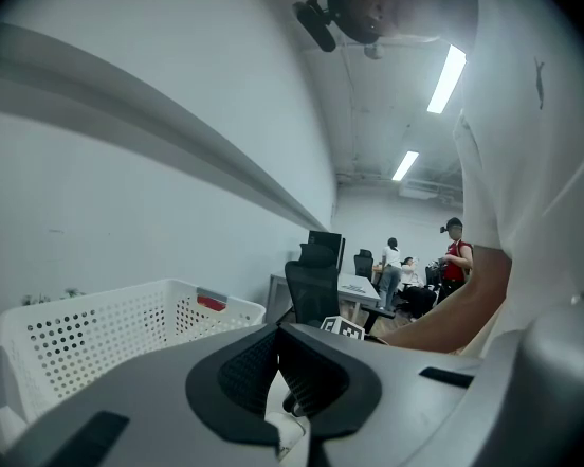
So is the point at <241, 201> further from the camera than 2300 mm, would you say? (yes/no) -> no
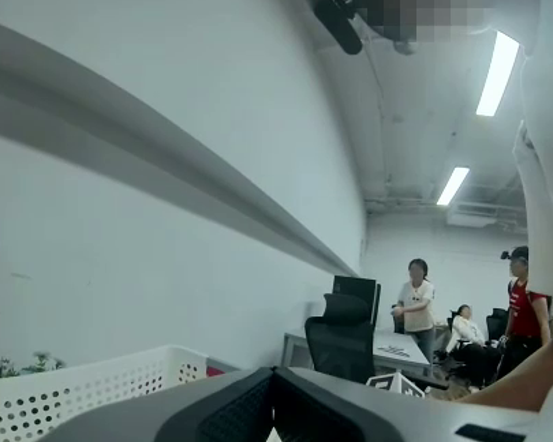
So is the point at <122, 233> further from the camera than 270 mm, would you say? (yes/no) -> yes
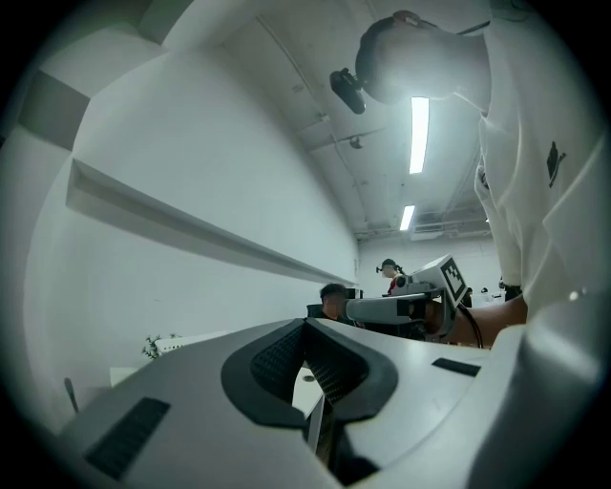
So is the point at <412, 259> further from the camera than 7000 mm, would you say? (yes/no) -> no
